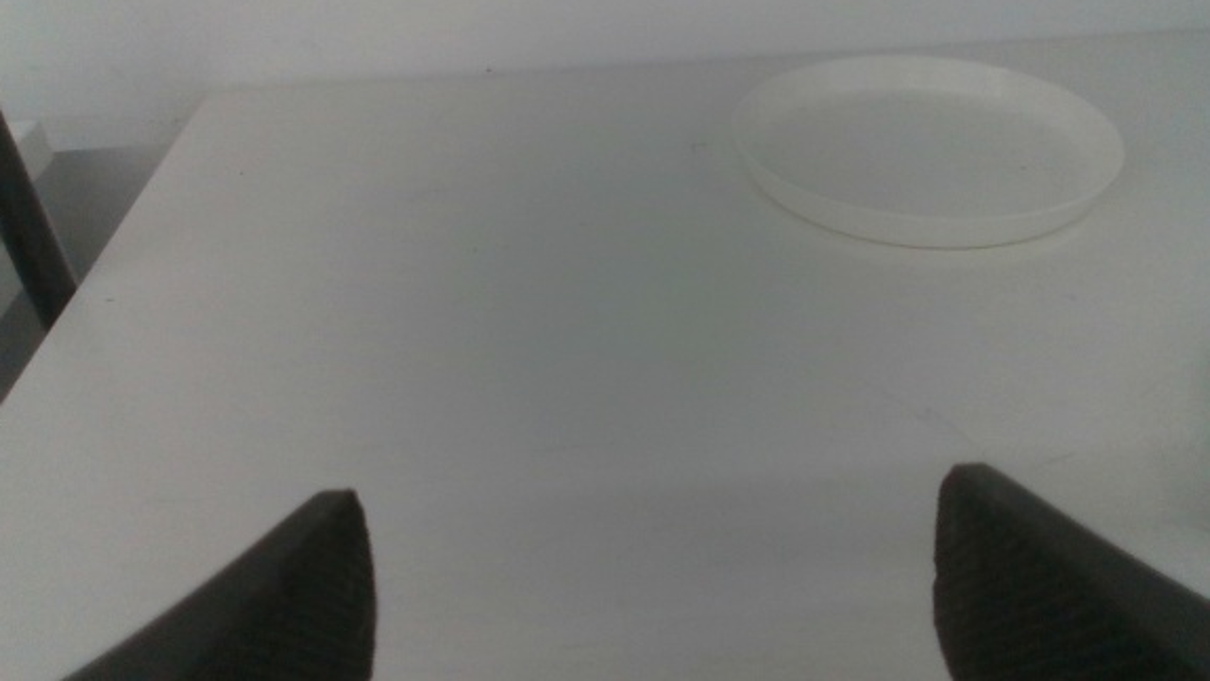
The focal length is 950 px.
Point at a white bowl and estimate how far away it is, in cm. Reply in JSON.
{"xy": [926, 148], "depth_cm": 51.1}
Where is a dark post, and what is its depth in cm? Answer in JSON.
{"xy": [9, 176], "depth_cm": 38.7}
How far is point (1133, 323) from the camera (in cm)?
38.3
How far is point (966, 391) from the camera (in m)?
0.352
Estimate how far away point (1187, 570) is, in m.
0.280
